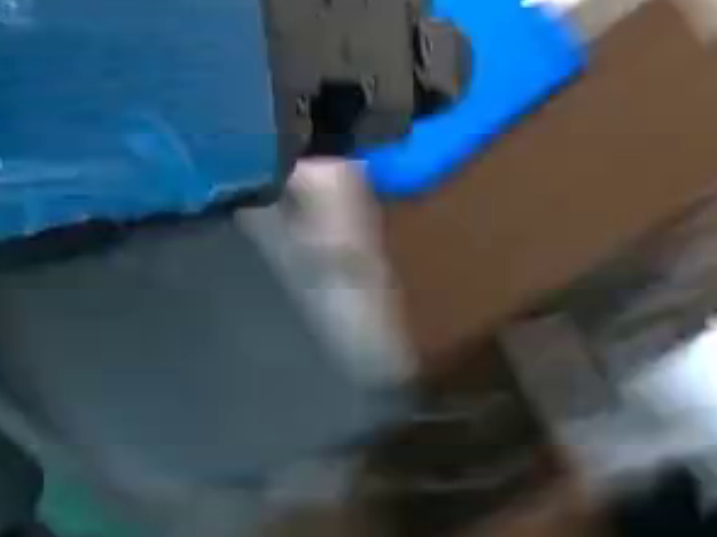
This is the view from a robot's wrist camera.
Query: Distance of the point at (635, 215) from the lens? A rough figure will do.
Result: 3.7 m.
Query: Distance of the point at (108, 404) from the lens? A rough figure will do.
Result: 1.2 m.
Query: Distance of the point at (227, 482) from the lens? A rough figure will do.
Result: 1.2 m.
